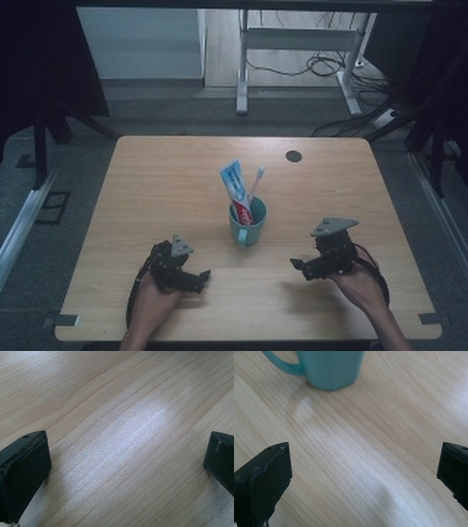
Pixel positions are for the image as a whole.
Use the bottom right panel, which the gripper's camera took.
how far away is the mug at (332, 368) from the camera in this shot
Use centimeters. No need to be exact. 16
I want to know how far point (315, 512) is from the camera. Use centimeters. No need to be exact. 14
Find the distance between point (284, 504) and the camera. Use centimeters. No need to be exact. 14
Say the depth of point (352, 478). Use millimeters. 155
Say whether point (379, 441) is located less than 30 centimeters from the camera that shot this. Yep
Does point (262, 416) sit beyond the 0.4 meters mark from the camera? Nope
